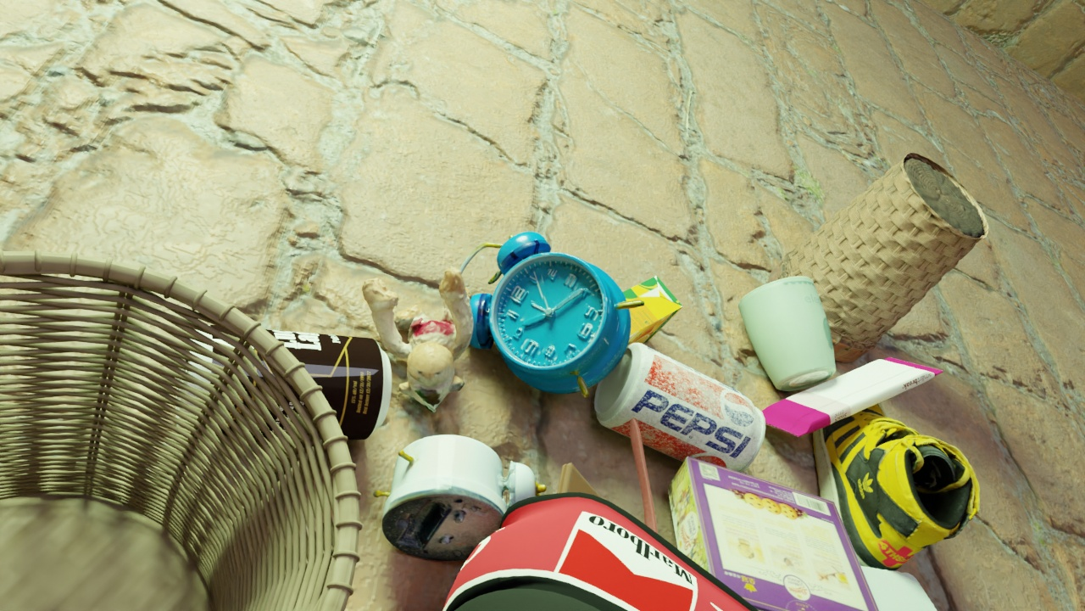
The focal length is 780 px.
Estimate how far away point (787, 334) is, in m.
0.806
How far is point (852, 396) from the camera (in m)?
0.786
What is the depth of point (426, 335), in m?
0.570
